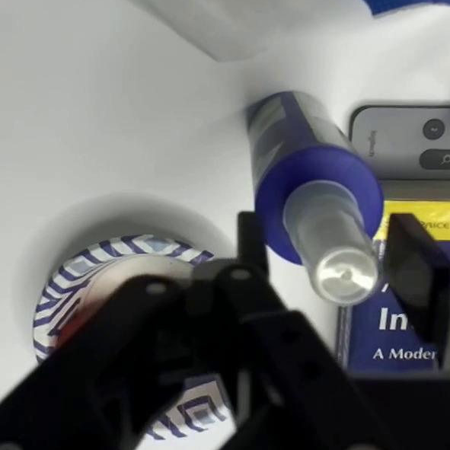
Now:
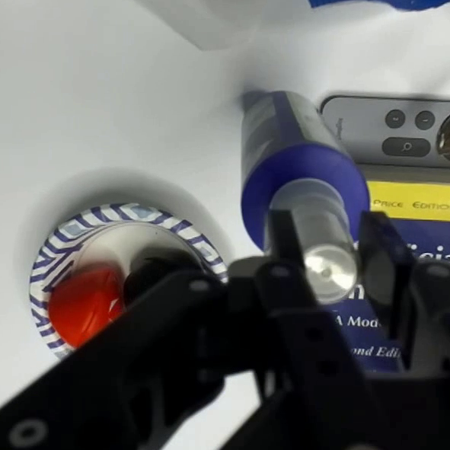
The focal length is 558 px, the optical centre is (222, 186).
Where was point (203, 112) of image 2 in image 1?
[220, 129]
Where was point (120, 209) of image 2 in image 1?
[133, 241]
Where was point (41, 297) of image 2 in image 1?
[47, 342]
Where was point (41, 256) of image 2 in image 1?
[45, 297]
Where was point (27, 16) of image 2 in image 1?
[18, 29]
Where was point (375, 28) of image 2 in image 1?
[412, 30]
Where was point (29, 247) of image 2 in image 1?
[30, 286]
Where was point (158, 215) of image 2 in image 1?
[176, 246]
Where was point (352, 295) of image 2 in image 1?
[393, 326]
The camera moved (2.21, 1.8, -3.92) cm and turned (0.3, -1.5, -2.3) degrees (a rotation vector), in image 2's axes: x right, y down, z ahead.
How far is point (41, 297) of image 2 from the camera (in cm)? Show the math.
Same point in image 1: (47, 342)
Lens distortion: small
With the camera's turn undone = (47, 342) rotated by (-0.3, 1.5, 2.3) degrees = (57, 337)
Disparity in y = 337 - 297 = 40 px
Pixels from centre = 337 - 186 = 151 px
Depth = (focal length * move down - pixels from centre * move ahead) / disparity = (558 * 1.8 - 151 * (-3.92)) / 40 = (1004.4 - (-591.92)) / 40 = 1596.32 / 40 = 39.9 cm
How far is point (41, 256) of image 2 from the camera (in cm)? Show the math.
Same point in image 1: (45, 297)
Lens distortion: small
With the camera's turn undone = (45, 297) rotated by (-0.3, 1.5, 2.3) degrees = (56, 292)
Disparity in y = 292 - 256 = 36 px
Pixels from centre = 292 - 186 = 106 px
Depth = (focal length * move down - pixels from centre * move ahead) / disparity = (558 * 1.8 - 106 * (-3.92)) / 36 = (1004.4 - (-415.52)) / 36 = 1419.92 / 36 = 39.4 cm
